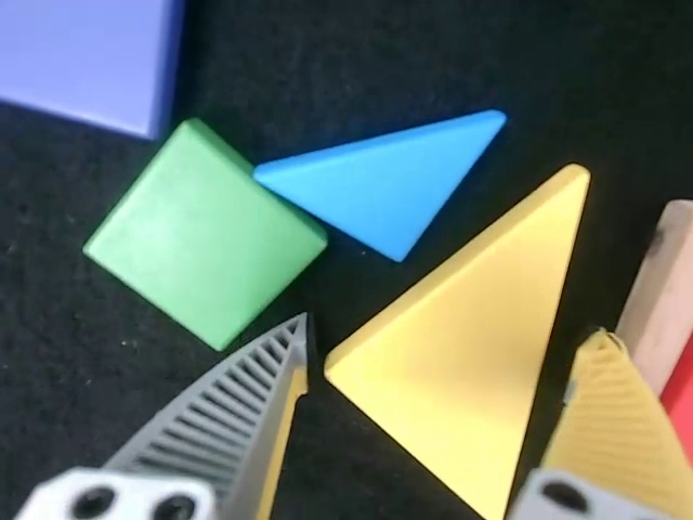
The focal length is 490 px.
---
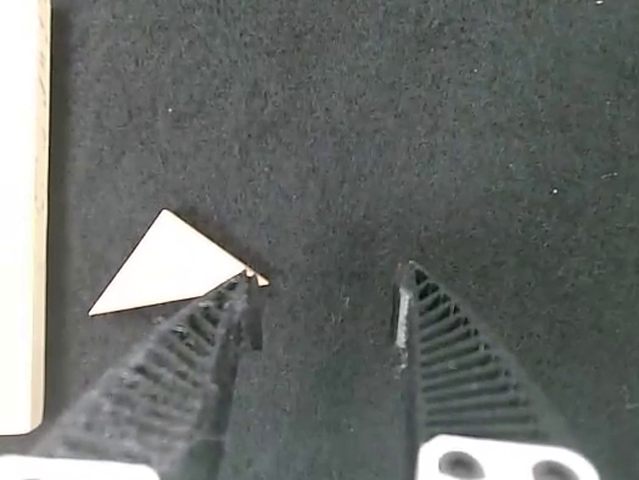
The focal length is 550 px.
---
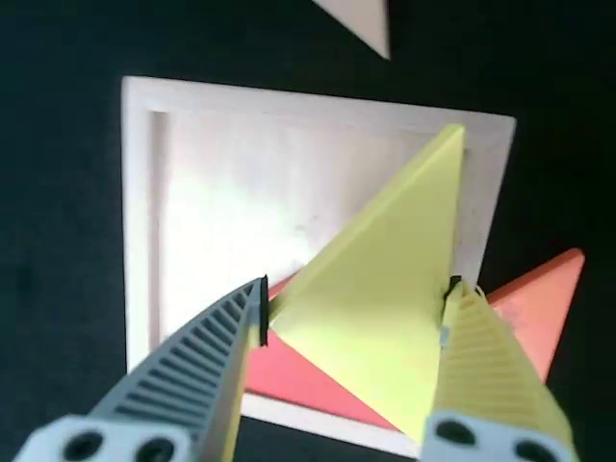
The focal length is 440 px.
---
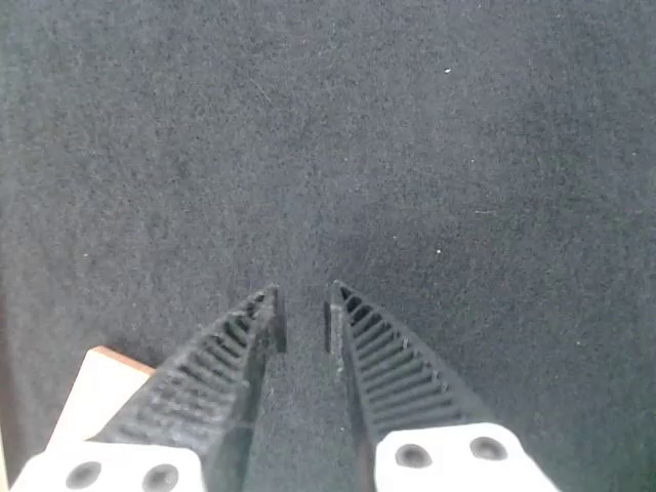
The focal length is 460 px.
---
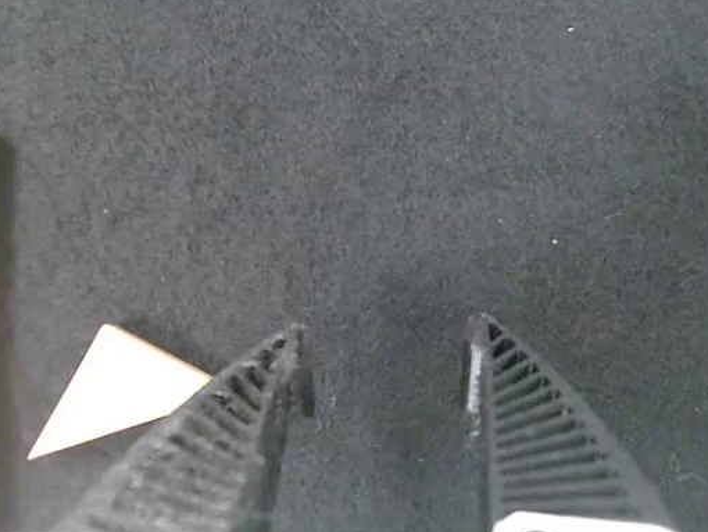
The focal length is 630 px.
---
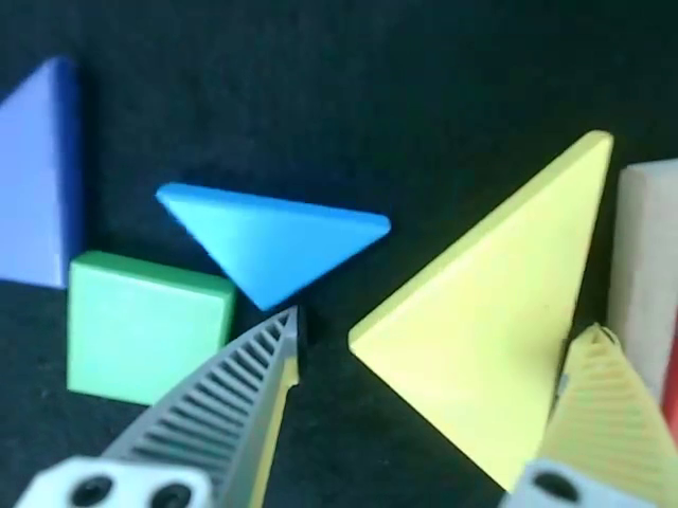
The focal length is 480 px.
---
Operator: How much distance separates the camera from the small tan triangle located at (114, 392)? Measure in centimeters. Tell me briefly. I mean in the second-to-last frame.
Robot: The depth is 15.1 cm.
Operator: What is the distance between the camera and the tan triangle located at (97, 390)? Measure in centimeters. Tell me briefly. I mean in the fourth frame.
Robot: About 14.6 cm.
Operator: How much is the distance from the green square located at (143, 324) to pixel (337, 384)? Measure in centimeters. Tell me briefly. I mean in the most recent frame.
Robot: Around 4.8 cm.
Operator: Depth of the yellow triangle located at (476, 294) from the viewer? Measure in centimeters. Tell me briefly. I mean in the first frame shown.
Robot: The depth is 10.2 cm.
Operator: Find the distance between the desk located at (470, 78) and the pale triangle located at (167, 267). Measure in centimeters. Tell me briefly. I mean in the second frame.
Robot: About 10.8 cm.
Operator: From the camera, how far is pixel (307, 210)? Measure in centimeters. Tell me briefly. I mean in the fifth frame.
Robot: Close to 16.9 cm.
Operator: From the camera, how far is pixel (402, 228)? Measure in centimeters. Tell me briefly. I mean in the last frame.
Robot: I'd estimate 10.3 cm.
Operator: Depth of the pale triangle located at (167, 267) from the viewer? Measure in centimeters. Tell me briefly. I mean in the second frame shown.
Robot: It's roughly 15.3 cm from the lens.
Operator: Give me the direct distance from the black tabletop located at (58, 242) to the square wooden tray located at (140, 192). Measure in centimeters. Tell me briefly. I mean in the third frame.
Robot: Close to 5.0 cm.
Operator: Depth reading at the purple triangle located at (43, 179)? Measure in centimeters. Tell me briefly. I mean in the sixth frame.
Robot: Roughly 9.3 cm from the viewpoint.
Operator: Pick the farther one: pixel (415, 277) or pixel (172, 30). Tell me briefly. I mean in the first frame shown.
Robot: Pixel (415, 277) is further.
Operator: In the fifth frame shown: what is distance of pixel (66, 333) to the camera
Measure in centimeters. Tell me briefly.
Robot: Its depth is about 16.1 cm.
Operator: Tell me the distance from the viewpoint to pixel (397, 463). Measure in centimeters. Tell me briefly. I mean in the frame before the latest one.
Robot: It's 16.0 cm away.
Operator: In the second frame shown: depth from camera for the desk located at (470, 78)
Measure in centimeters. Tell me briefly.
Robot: Its depth is about 17.1 cm.
